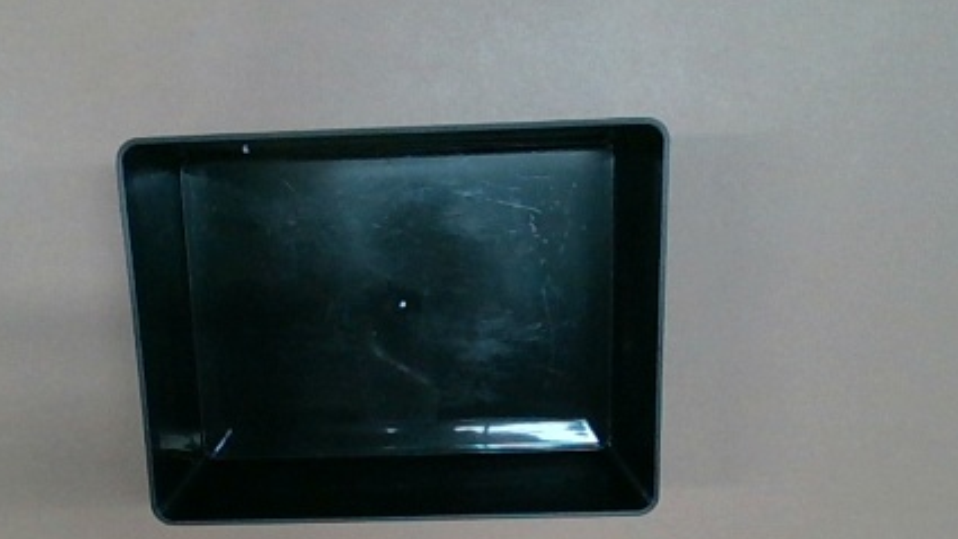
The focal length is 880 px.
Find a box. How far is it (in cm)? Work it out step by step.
Position in the image: (147, 321)
Edges: (133, 328), (664, 316)
Apparent span = √((664 − 133)² + (328 − 316)²) = 531 px
True span ≈ 32.2 cm
Depth = focal length × true span / apparent span = 880 × 32.2 / 531 = 53.4 cm
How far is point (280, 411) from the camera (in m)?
0.644
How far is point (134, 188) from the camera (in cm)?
52.5
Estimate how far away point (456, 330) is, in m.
0.623
